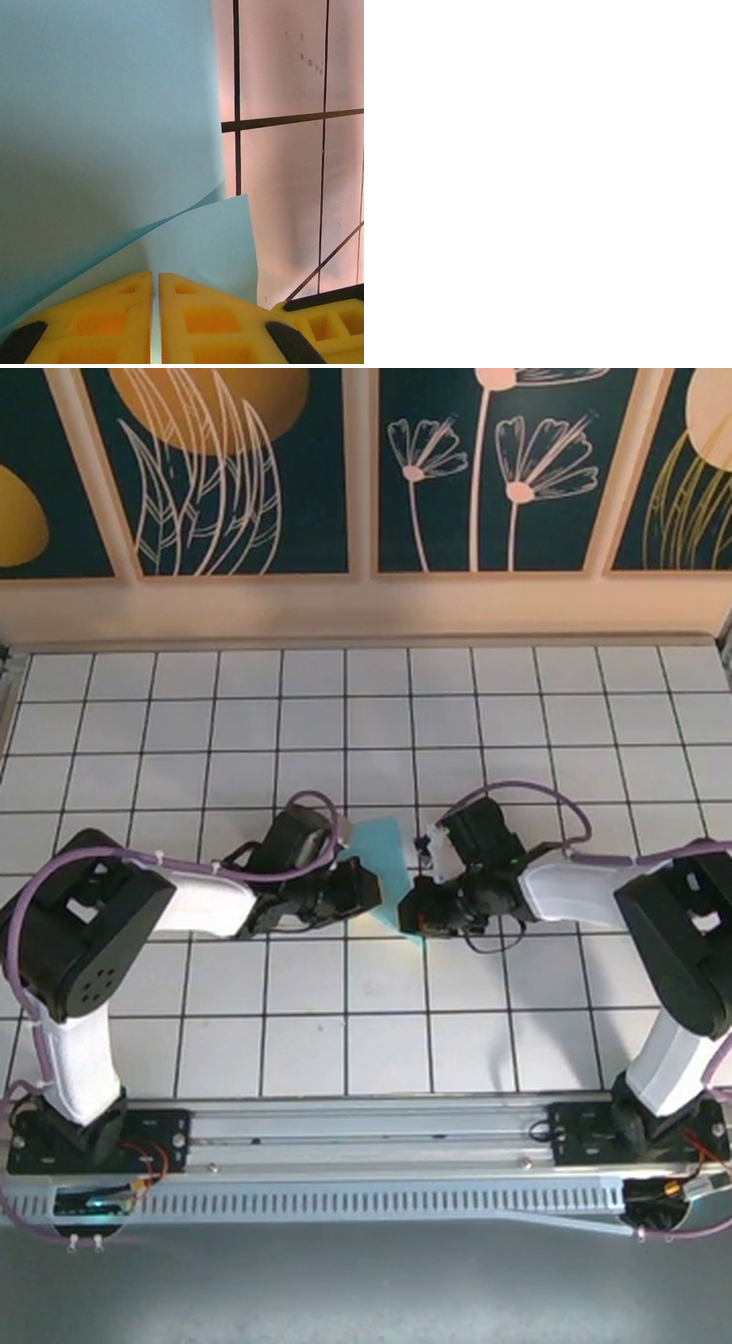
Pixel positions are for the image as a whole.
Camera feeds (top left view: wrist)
To grab the sheet at 54,137, do I steer left or right?
left
What is the depth value of the sheet at 54,137, in millimetres? Digits only.
74
Give the up/down error between the gripper's forward axis and the sheet at 54,137, measured in the wrist camera view. In millimetres, please.
up: 46
